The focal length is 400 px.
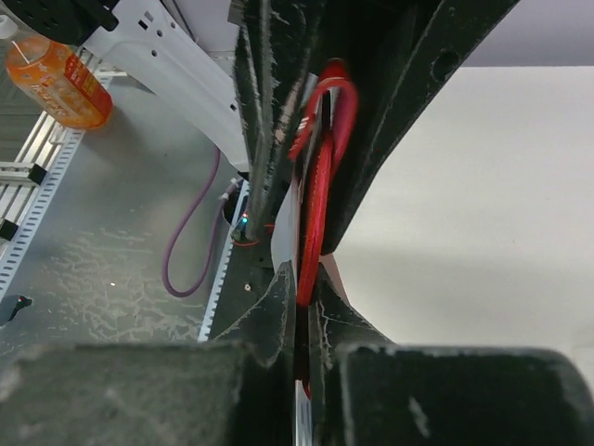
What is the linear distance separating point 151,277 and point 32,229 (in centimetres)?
24.9

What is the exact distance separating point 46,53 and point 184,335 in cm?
47.5

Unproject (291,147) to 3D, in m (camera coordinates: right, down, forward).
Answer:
(-0.002, -0.024, 0.129)

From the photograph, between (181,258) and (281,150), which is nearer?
(281,150)

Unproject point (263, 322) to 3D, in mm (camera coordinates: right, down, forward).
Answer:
(-7, 22, 89)

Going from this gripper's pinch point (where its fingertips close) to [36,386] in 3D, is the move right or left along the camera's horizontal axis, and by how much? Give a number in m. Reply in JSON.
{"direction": "left", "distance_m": 0.024}

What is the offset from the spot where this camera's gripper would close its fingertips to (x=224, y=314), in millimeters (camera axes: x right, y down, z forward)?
(-98, 102, 378)

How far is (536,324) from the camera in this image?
0.445m

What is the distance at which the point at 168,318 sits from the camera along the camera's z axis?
21.39 inches

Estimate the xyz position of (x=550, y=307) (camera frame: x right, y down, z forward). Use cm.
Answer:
(29.2, 9.7, 45.0)

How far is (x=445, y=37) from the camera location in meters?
0.114

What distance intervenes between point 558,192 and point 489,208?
3.48 inches

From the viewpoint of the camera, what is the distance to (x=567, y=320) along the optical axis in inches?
17.33

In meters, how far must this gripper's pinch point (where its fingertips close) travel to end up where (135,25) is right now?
0.293

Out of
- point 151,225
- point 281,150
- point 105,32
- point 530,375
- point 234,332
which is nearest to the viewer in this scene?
point 530,375

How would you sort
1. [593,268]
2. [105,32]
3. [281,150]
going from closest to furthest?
1. [281,150]
2. [105,32]
3. [593,268]

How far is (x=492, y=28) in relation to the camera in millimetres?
112

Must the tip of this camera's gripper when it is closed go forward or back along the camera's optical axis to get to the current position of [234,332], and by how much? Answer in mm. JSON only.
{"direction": "back", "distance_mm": 64}

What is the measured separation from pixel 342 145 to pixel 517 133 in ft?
1.732

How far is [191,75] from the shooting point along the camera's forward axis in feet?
1.227

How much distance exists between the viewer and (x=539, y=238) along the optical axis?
0.486 metres

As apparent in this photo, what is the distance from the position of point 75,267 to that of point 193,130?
0.284 m

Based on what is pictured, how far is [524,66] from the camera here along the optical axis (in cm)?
63.5

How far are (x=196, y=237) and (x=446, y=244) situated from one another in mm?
349

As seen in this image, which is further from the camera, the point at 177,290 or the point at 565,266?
the point at 177,290

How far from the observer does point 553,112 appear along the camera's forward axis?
0.556m

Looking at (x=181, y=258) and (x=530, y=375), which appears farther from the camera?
(x=181, y=258)
